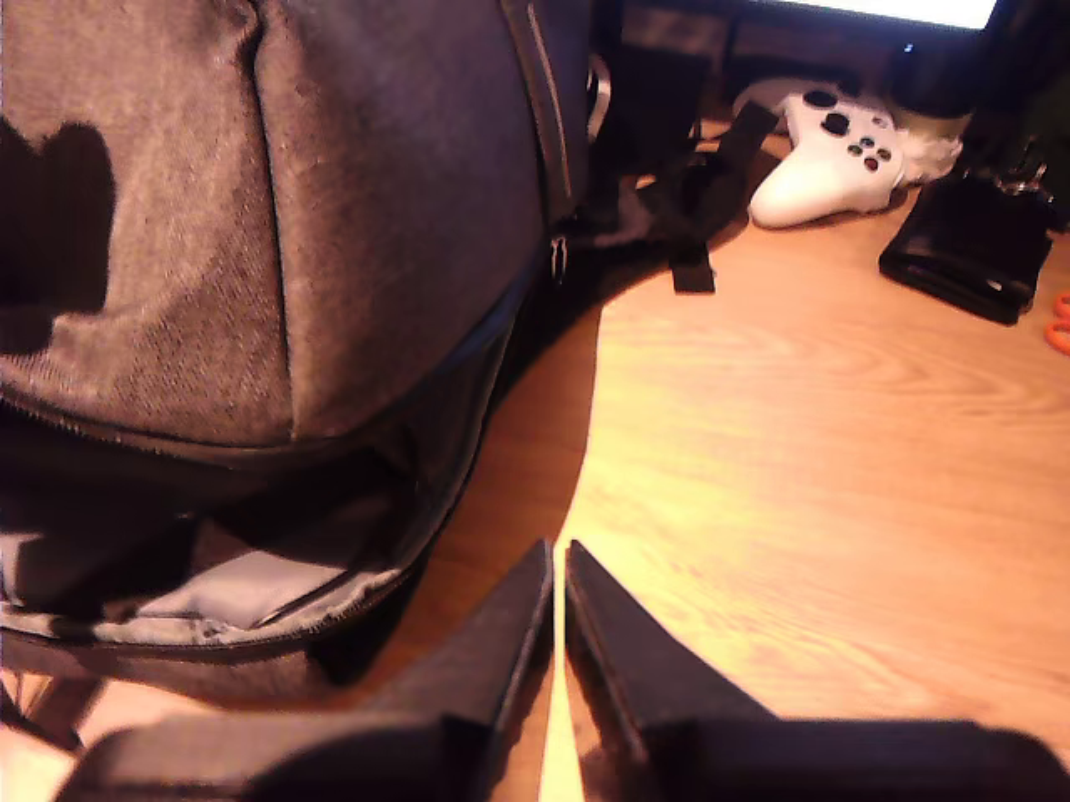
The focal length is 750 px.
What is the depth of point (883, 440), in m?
0.42
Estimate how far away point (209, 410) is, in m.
0.19
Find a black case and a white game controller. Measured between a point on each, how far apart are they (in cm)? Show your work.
Black case: pixel (978, 251), depth: about 47.9 cm
White game controller: pixel (836, 159), depth: about 51.2 cm
Offset across the image: about 10.3 cm
Depth offset = 51.2 - 47.9 = 3.3 cm
Total distance = sqrt(offset across the image^2 + depth offset^2) = sqrt(10.3^2 + 3.3^2) = 10.8 cm
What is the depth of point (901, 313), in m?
0.48
